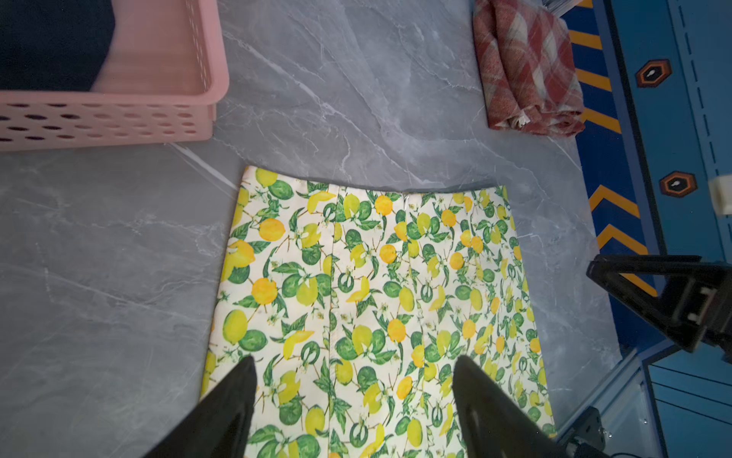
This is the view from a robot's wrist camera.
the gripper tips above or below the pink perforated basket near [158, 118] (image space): below
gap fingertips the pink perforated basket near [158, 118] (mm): 198
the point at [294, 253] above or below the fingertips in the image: above
